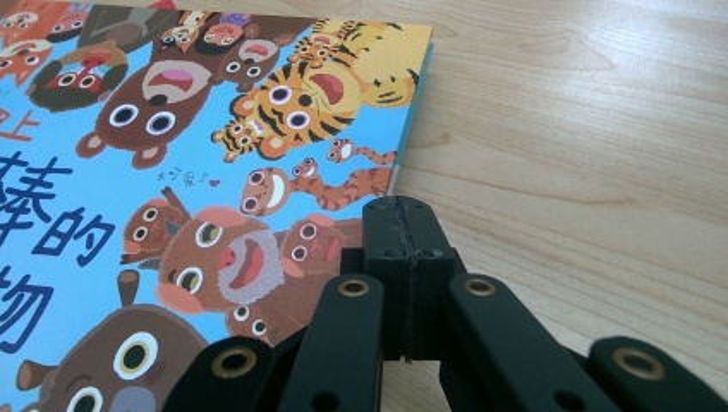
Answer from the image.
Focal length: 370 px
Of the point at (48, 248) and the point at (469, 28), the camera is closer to the point at (48, 248).
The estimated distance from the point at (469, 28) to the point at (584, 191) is 9.5 cm.
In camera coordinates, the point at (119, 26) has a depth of 18.6 cm.
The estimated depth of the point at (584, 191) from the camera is 12.8 cm.
